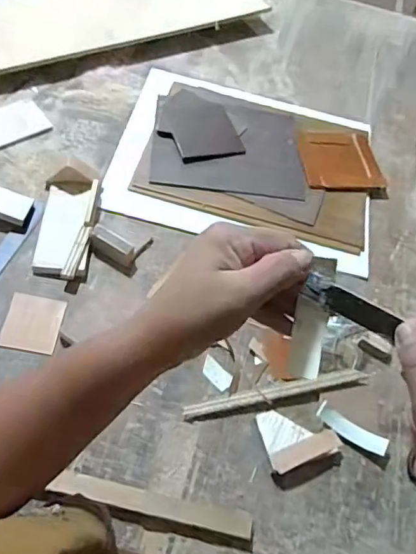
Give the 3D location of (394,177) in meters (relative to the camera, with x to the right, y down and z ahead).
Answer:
(0.302, -0.164, 0.855)

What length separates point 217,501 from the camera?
0.531 metres

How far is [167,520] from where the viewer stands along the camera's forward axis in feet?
1.682

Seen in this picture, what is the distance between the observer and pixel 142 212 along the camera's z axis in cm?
71.7

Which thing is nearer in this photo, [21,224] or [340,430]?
[340,430]

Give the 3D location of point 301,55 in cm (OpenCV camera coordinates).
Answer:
(17.9, -43.1, 99.2)

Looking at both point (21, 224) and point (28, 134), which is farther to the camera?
point (28, 134)

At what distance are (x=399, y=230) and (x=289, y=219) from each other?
17.3 centimetres

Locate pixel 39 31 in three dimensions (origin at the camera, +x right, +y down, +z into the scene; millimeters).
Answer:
(-294, -427, 844)

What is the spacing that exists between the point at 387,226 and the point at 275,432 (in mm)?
390

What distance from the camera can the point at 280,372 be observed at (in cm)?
62.5

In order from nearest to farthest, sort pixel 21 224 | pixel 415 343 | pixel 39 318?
pixel 415 343, pixel 39 318, pixel 21 224

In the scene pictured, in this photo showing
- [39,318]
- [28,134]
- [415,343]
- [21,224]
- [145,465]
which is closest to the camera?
[415,343]

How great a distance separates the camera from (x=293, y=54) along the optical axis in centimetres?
99.0

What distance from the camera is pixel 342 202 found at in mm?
789

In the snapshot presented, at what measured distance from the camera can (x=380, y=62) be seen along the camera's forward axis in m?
1.025

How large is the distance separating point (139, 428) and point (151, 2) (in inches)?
31.25

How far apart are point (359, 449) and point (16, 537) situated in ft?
1.356

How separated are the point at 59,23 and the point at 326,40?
0.528 m

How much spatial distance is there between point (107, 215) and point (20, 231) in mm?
121

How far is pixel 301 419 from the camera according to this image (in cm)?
59.9

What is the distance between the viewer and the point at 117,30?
2.902ft

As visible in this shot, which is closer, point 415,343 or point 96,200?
point 415,343
